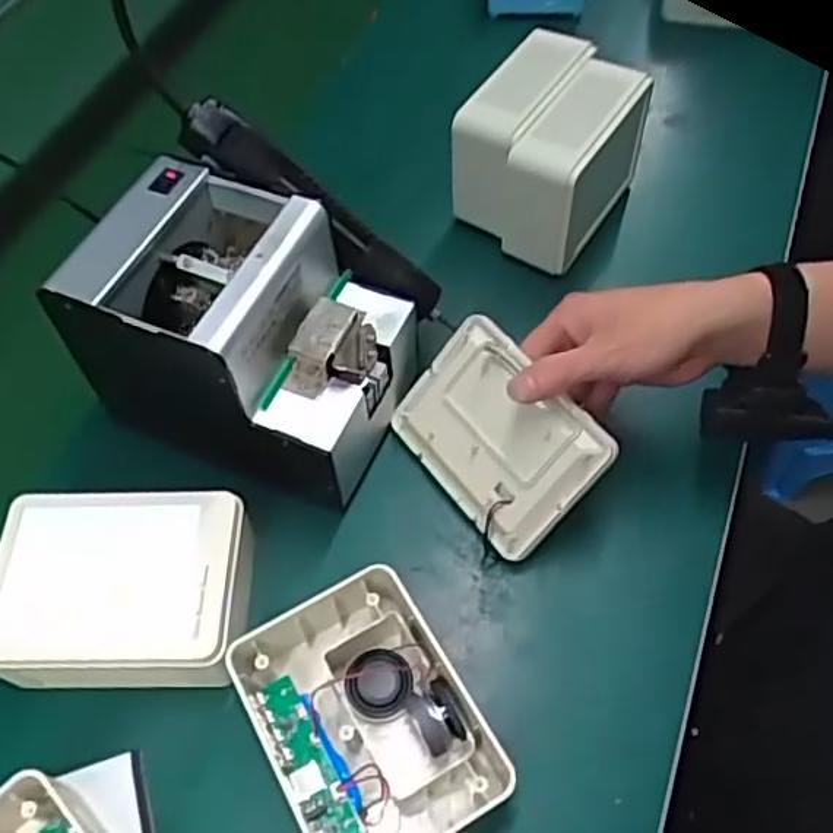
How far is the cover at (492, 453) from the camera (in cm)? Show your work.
Endpoints: (423, 371), (570, 511)
Physical span: about 12.8 cm
Span in the image = sqrt((570 - 423)^2 + (511 - 371)^2) = 203 px
Focal length: about 810 px
Distance = focal length * physical span / span in the image = 810 * 12.8 / 203 = 51.1 cm
